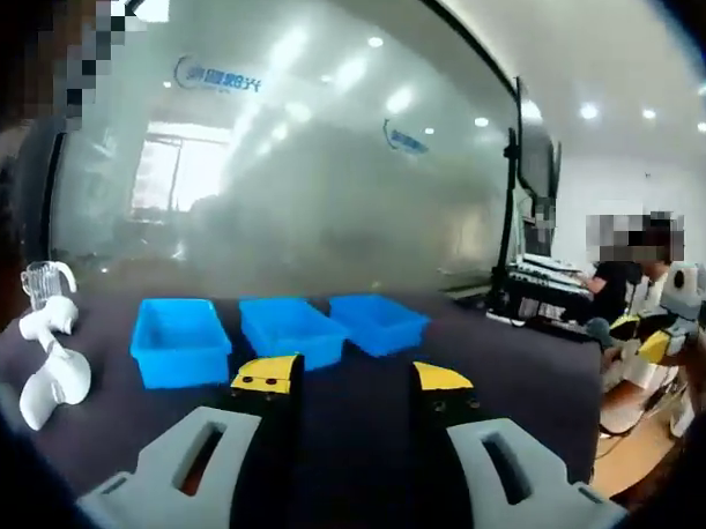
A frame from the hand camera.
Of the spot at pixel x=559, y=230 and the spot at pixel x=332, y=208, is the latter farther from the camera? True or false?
False.
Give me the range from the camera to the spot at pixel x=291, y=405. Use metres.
Roughly 0.072 m.
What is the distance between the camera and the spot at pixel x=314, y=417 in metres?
The spot at pixel x=314, y=417 sits about 0.217 m away.
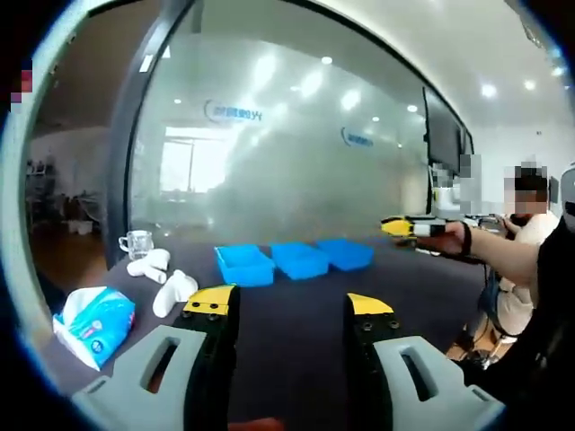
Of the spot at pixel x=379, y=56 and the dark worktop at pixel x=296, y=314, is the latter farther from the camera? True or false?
False.
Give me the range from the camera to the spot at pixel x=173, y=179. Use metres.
Roughly 0.601 m.
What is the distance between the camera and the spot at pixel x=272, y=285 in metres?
The spot at pixel x=272, y=285 sits about 0.419 m away.
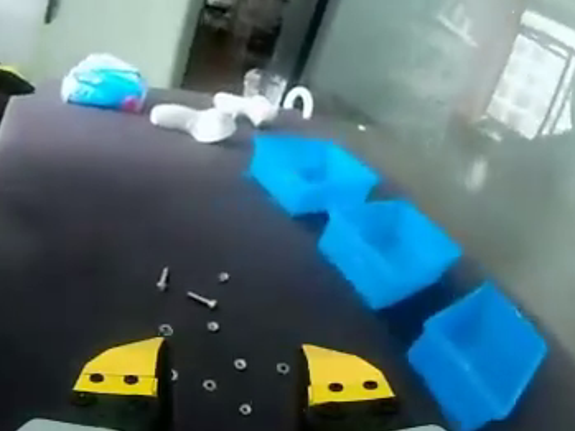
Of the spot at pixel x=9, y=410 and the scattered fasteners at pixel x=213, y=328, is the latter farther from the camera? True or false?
True.
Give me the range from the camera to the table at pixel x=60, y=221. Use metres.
Roughly 0.280 m.
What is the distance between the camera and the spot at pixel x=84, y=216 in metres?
The spot at pixel x=84, y=216 sits about 0.299 m away.
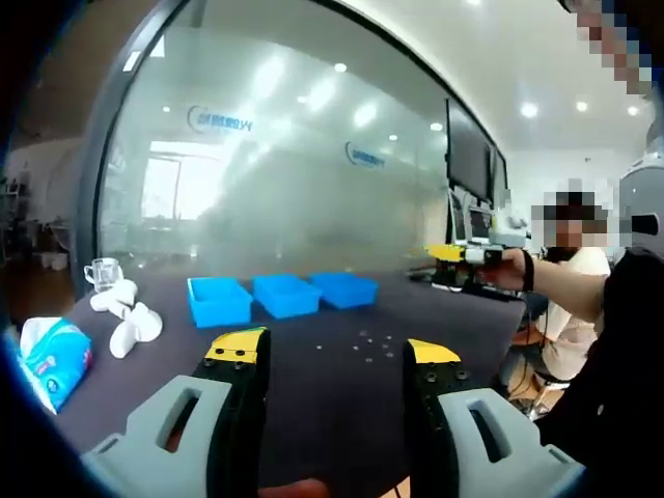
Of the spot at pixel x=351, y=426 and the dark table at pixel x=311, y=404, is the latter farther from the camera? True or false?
True.
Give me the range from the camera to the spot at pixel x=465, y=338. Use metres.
Roughly 0.350 m.
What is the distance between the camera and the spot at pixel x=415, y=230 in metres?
The spot at pixel x=415, y=230 sits about 1.240 m away.
